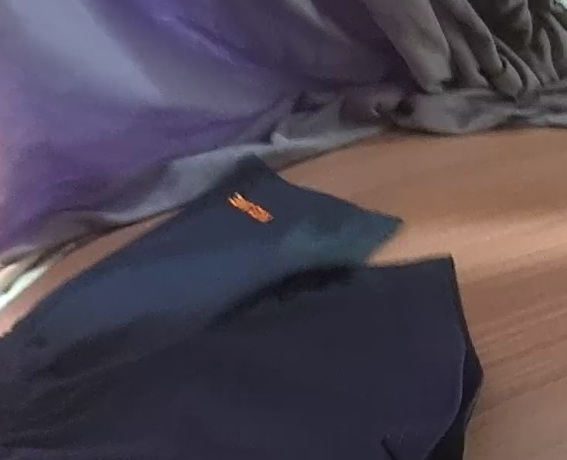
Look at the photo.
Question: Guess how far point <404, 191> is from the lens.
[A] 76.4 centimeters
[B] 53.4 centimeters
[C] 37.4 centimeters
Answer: C

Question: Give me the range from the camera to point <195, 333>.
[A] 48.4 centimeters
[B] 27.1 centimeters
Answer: B

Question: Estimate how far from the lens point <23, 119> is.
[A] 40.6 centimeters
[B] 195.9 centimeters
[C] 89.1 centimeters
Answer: A

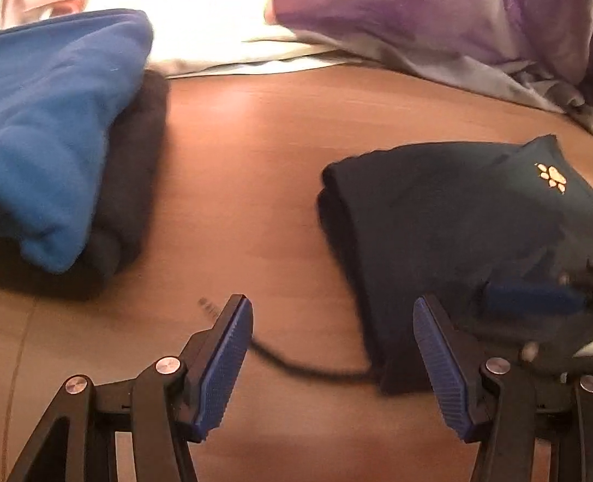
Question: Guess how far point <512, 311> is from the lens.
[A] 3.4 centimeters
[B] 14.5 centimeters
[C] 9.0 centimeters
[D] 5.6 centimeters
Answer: B

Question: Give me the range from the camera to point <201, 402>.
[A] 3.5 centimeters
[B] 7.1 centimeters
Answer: B

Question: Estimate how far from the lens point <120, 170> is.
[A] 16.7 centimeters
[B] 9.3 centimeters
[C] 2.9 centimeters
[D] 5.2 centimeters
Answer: A

